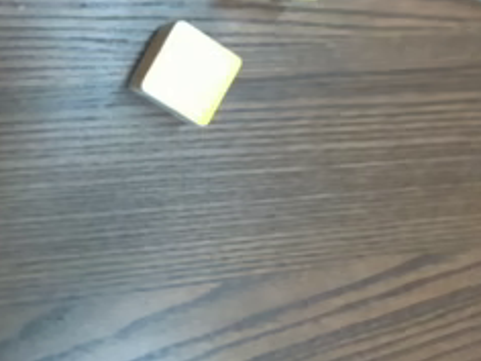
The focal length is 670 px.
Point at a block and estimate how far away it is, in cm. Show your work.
Pixel: (184, 74)
Endpoints: (166, 107), (207, 36)
Span in the image = √((207 - 166)² + (107 - 36)²) = 82 px
Physical span ≈ 3.0 cm
Distance from the camera = focal length × physical span / span in the image = 670 × 3.0 / 82 = 24.5 cm
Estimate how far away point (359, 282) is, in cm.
32.3
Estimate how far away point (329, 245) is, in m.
0.314
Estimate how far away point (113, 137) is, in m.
0.275
